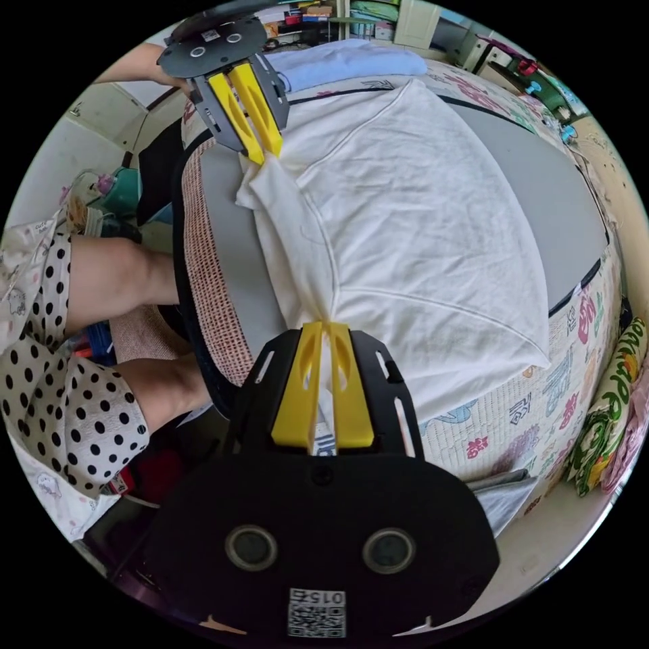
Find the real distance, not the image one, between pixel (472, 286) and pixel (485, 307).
33 mm

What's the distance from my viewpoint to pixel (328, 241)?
177 mm

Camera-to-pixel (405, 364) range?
194 mm

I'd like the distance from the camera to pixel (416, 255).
180 mm

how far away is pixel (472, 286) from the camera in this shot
182 mm

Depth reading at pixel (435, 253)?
180 mm

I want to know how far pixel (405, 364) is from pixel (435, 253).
128 mm

